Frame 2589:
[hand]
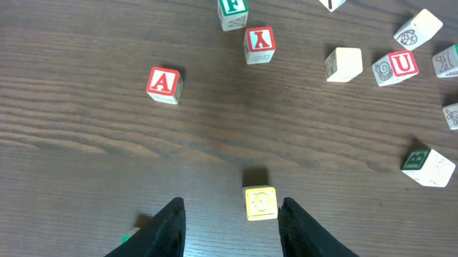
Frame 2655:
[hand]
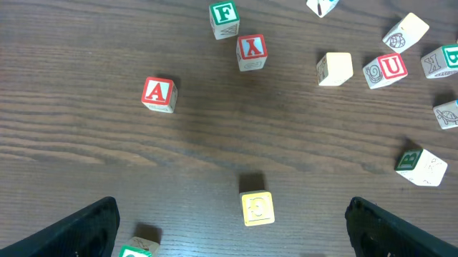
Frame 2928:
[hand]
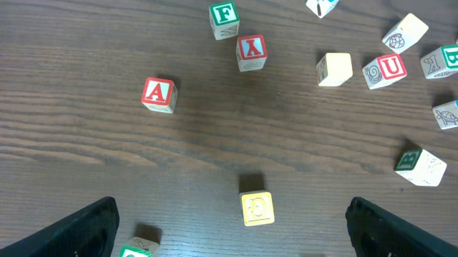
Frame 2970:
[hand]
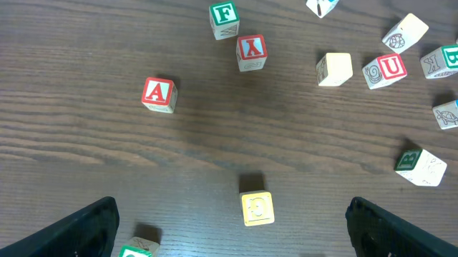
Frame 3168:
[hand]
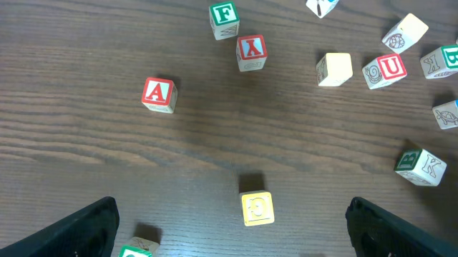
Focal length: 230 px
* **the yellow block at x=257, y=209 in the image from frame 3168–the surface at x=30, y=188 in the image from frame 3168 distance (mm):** 247
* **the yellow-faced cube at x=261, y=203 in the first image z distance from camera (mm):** 228
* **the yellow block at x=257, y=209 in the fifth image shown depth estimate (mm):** 231
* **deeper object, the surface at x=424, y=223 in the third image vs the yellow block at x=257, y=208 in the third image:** surface at x=424, y=223 in the third image
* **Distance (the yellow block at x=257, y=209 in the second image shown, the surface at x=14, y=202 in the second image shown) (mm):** 259
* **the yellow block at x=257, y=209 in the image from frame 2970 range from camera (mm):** 231
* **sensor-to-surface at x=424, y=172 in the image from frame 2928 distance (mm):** 246
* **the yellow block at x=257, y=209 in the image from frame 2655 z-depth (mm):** 230
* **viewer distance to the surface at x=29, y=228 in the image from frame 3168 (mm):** 244
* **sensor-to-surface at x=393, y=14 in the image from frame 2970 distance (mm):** 322
